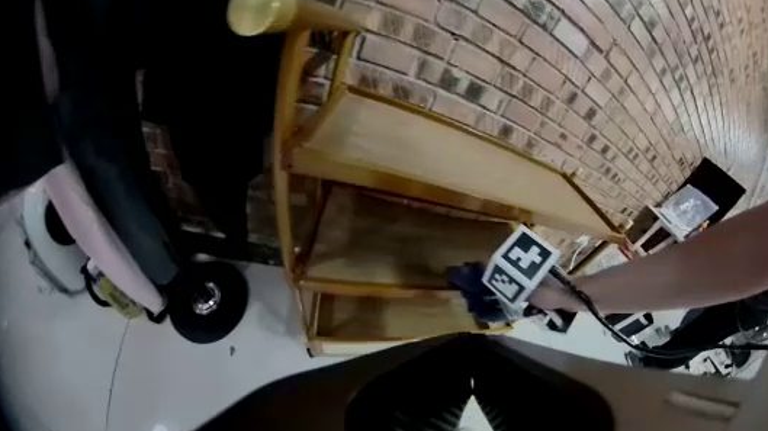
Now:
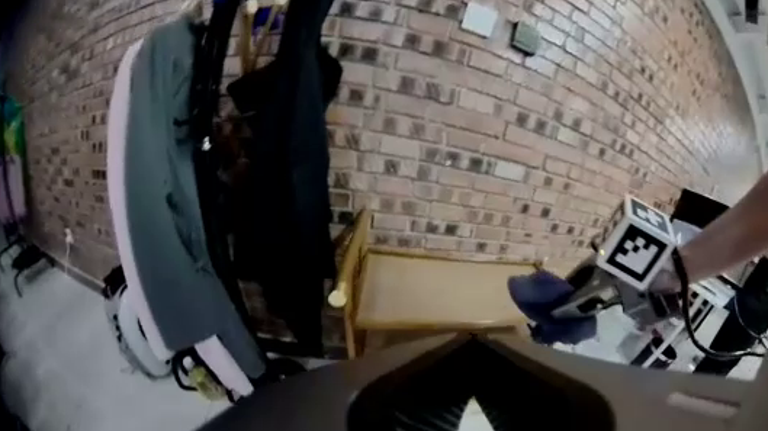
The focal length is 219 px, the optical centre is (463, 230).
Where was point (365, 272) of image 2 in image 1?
[332, 105]
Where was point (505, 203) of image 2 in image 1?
[553, 80]
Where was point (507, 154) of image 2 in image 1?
[574, 15]
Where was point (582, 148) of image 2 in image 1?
[648, 55]
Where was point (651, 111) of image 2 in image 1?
[712, 58]
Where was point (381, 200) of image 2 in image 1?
[383, 17]
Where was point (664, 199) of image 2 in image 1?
[688, 158]
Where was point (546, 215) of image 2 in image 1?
[590, 118]
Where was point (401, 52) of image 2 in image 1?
out of view
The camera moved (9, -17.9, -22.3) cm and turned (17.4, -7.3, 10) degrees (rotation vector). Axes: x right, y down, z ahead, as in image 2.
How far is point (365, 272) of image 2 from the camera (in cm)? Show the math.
Same point in image 1: (332, 105)
Lens distortion: too large to triangulate
Depth by eye ≈ 57.6 cm
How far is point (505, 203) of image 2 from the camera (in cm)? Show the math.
Same point in image 1: (553, 80)
Lens distortion: too large to triangulate
Depth by eye ≈ 78.2 cm
